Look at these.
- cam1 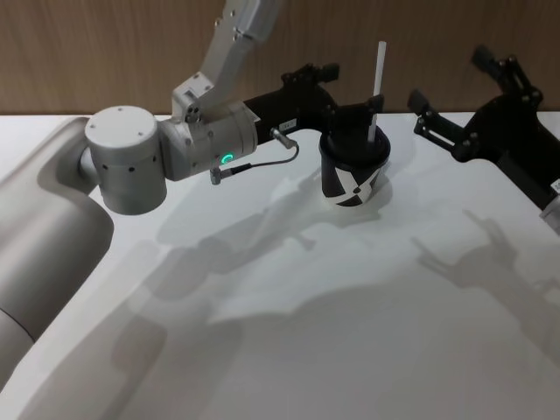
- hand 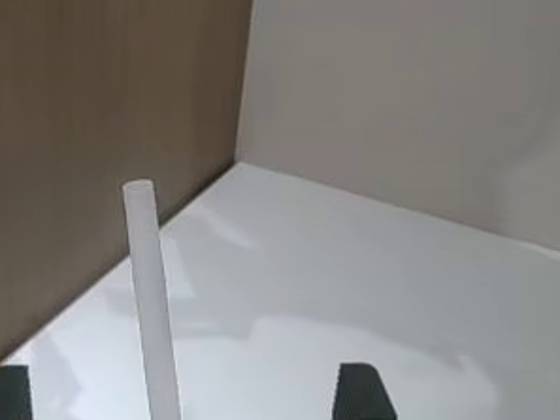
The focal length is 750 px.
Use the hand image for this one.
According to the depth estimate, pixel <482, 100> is 0.634 m from the camera.
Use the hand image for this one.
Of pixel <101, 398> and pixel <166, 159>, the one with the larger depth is pixel <166, 159>.
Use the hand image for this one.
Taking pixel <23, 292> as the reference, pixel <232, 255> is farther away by 0.140 m.
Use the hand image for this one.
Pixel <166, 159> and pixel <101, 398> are 0.231 m apart.
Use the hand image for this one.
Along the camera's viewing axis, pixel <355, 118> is 0.674 m out.
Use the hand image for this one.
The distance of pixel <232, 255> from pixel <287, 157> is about 0.166 m.
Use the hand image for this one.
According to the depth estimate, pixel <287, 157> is 0.715 m from the camera.
